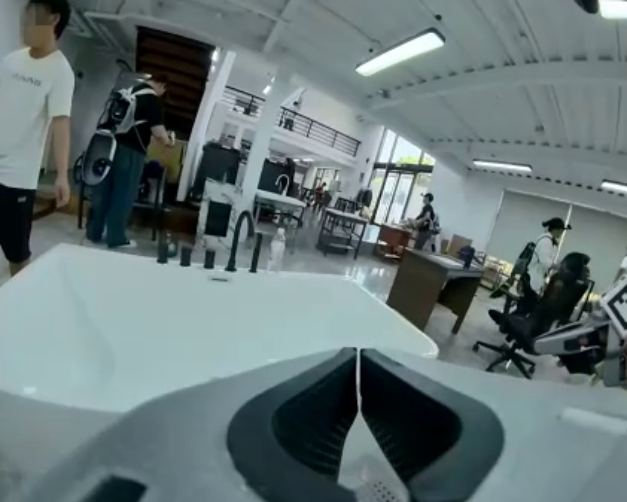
Question: Based on this photo, what's the distance between the surface at (384, 151) and the surface at (148, 200)?
Answer: Roughly 445 cm.

Question: Based on this photo, what's the distance between the surface at (374, 45) and the surface at (538, 218)?
Answer: Roughly 493 cm.

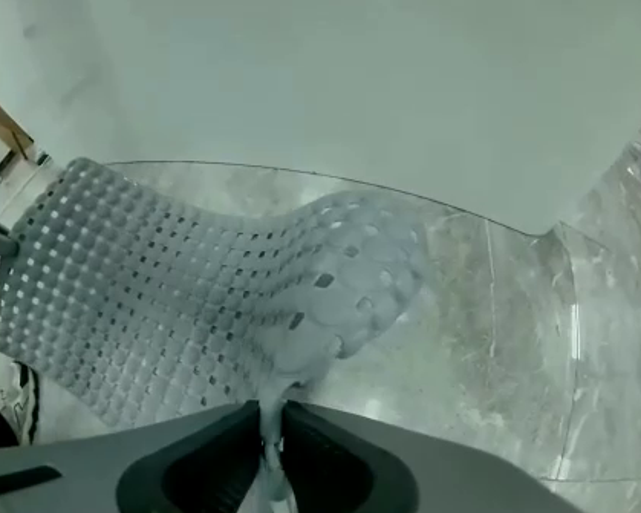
Question: Based on this photo, what's the distance between the surface at (406, 337) and the surface at (369, 409)?
Answer: Roughly 9 cm.

Question: Based on this photo, what's the distance between the surface at (346, 100) and the surface at (184, 158)?
Answer: Roughly 34 cm.

